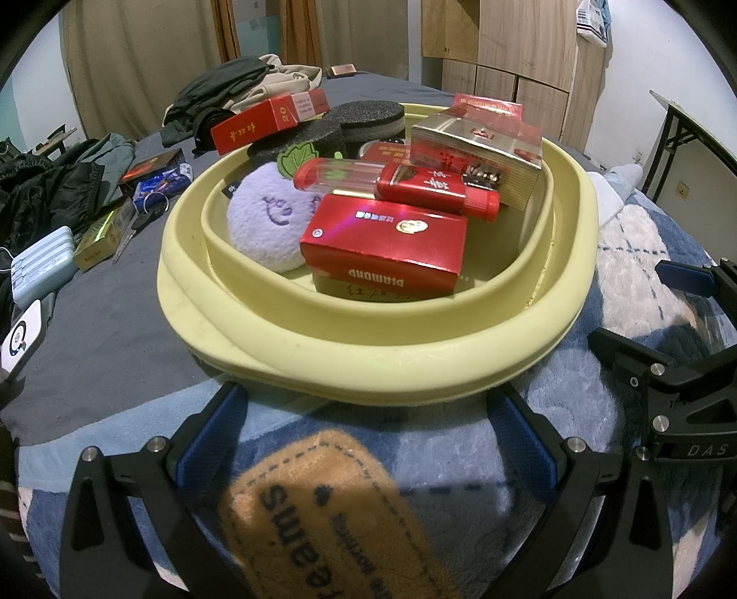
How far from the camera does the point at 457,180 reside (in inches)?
3.73

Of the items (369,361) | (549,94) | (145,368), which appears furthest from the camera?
(549,94)

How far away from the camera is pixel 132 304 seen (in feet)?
0.48

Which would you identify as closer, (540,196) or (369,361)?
(369,361)

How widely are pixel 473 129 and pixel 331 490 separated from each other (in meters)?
0.15

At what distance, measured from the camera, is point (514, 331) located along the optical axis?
0.243 ft

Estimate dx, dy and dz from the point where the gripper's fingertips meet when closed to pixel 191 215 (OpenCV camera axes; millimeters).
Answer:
(-115, -93, 24)

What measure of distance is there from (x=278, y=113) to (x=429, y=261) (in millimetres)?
136

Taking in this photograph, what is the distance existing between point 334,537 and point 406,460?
3.9 centimetres

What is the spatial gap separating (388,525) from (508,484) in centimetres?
4.6

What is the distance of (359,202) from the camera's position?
10.0cm

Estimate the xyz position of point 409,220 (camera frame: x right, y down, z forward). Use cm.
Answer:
(1.5, -2.9, 9.4)

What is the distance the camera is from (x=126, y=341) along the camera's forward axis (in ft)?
0.42

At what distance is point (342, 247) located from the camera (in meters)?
0.09

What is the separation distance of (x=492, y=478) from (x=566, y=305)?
66 mm

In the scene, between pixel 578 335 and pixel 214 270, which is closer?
pixel 578 335

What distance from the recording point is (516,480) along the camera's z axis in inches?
3.14

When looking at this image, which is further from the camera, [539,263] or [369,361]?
[539,263]

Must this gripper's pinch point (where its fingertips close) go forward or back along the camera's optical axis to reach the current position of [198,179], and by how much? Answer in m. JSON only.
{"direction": "forward", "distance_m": 0.040}

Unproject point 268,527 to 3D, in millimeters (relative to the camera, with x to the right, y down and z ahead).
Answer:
(-35, 80, 74)

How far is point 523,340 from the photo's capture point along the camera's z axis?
0.07 metres

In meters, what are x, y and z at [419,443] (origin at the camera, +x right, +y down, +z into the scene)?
(0.019, 0.050, 0.093)

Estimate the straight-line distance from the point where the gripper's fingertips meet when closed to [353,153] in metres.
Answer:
0.15

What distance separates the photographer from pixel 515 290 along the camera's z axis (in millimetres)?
101

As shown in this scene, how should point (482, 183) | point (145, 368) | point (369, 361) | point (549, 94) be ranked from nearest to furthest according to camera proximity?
point (369, 361) → point (482, 183) → point (145, 368) → point (549, 94)

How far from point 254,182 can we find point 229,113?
26.9 cm

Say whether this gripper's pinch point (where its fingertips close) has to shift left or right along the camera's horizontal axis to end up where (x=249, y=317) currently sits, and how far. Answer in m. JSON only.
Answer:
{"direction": "left", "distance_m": 0.038}
